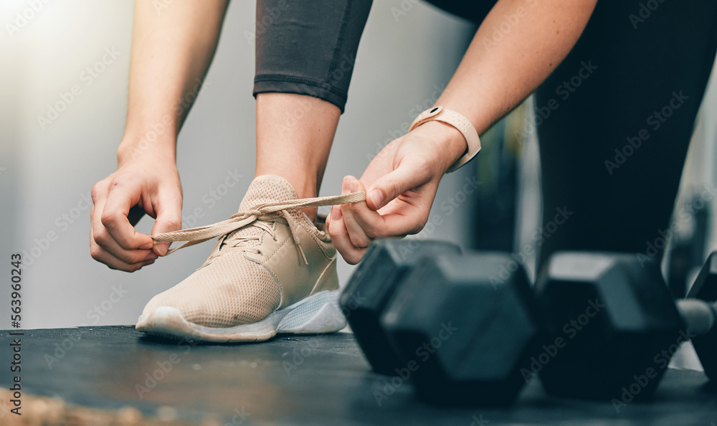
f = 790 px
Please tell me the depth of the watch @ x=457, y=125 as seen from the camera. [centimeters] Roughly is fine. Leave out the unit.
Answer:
88
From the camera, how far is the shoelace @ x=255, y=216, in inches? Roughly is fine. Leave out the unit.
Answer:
37
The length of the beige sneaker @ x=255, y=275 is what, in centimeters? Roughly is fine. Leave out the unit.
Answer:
28
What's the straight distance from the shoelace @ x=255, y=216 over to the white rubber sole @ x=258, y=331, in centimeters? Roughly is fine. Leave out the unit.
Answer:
14
